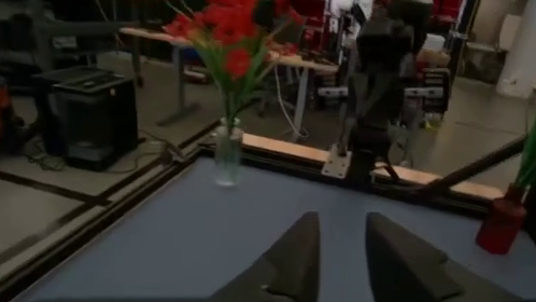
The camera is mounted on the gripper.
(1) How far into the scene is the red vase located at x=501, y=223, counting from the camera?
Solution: Around 60 centimetres.
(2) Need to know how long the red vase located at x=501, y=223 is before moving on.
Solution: I'd say 12 centimetres.
